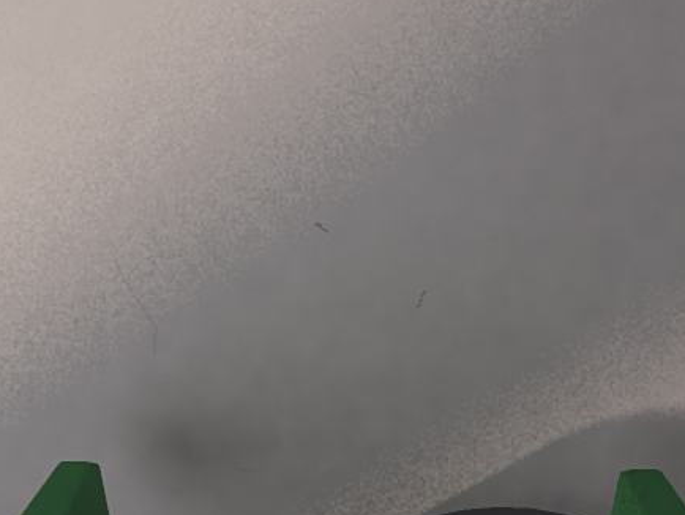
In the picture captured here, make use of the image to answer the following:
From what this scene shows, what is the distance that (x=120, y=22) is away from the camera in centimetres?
9.8

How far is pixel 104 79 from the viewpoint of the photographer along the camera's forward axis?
0.331ft

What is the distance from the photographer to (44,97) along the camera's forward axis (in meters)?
0.10

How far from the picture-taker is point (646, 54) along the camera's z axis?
0.10m

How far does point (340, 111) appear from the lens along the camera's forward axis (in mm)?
103

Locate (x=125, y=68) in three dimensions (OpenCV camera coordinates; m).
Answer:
(-0.028, -0.024, 0.100)

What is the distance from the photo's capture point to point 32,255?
0.11 metres

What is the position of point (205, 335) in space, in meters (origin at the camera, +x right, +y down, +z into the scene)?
(-0.021, 0.012, 0.120)

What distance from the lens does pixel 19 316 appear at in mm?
119

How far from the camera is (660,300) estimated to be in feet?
0.38

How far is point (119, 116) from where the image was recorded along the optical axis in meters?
0.10

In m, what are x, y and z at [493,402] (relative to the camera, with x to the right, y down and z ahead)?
(0.024, 0.023, 0.126)
